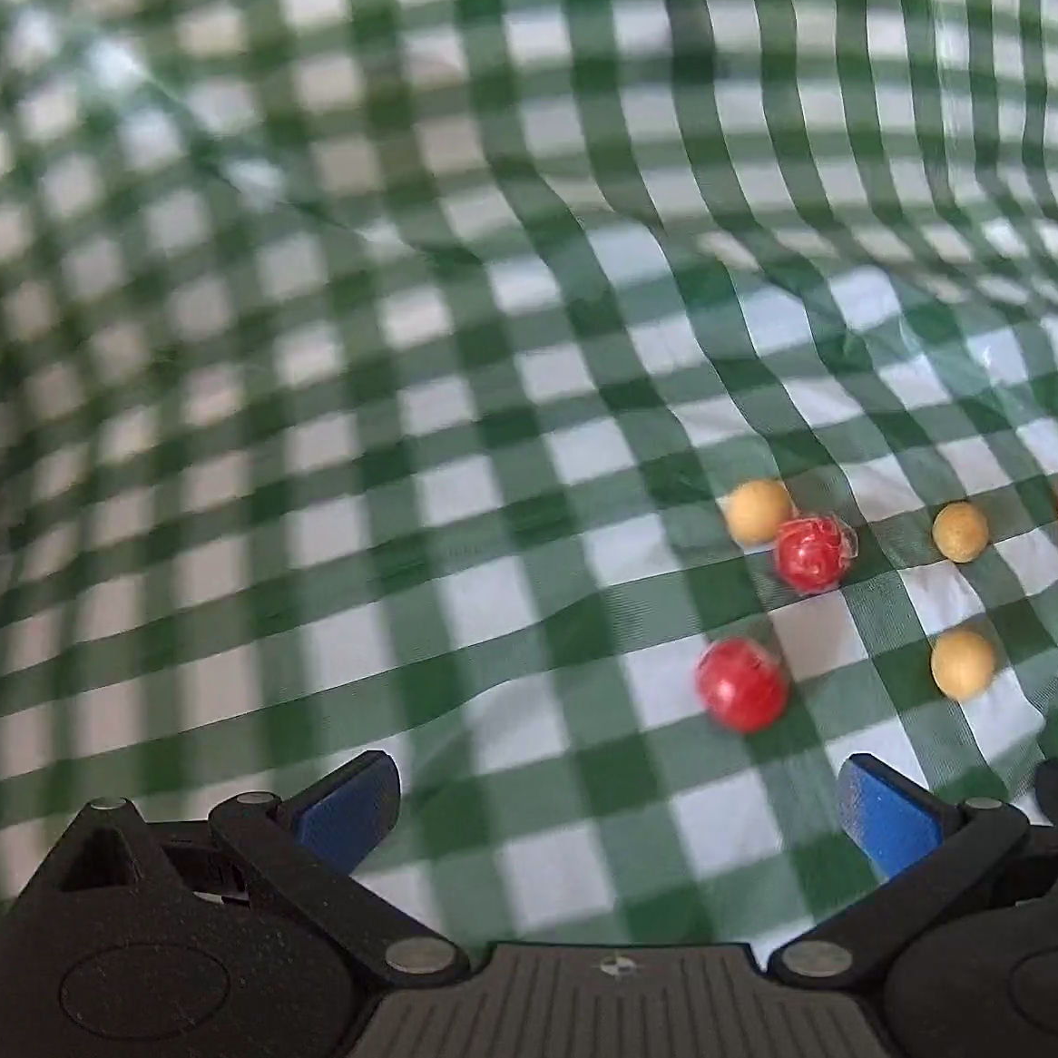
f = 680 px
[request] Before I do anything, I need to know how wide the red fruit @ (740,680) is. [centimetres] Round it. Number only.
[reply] 3
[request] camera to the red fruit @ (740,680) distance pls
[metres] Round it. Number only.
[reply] 0.23
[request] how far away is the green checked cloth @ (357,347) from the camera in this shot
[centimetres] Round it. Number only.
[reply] 32
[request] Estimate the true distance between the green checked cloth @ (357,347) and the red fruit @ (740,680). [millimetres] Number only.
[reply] 259
